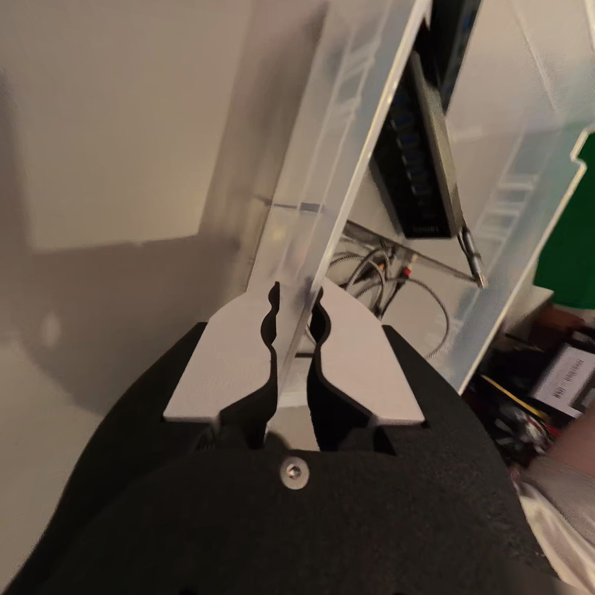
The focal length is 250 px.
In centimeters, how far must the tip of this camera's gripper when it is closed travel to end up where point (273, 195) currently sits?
8.1

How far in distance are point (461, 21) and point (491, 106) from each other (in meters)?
0.10

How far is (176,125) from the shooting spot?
146mm

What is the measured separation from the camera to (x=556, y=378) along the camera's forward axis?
2.348 feet

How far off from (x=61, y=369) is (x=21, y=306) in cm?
4.7

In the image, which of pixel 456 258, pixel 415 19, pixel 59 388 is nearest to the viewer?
pixel 415 19

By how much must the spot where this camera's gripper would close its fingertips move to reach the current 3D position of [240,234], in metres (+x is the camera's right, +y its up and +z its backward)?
(-0.042, 0.038, -0.042)

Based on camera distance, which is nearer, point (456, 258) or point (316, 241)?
point (316, 241)

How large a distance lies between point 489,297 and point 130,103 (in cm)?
30.8

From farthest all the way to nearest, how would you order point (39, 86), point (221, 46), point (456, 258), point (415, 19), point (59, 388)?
point (456, 258) > point (59, 388) > point (221, 46) > point (39, 86) > point (415, 19)

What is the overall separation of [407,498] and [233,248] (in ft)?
0.57

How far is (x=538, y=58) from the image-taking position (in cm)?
15.4

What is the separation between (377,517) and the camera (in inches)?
1.72

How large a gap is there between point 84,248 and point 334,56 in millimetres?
179

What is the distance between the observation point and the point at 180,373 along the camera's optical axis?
2.91 inches

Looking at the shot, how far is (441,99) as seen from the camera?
152mm

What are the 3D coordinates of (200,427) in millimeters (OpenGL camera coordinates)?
(-24, -32, -61)

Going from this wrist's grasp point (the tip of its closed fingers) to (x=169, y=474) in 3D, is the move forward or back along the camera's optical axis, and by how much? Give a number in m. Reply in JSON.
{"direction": "back", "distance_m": 0.095}

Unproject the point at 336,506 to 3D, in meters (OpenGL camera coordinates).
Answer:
(0.007, -0.038, -0.045)

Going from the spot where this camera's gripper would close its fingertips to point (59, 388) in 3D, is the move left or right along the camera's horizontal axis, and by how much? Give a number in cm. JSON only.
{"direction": "left", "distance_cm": 15.6}

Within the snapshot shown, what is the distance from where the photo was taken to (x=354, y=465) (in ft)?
0.17

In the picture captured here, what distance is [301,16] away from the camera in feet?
0.51

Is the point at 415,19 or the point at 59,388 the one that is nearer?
the point at 415,19

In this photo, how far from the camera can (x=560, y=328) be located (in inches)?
100.59

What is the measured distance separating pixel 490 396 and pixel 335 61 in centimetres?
218.6

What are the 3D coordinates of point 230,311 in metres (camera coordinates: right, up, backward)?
(-0.027, -0.006, -0.100)

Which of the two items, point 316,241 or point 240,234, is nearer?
point 316,241
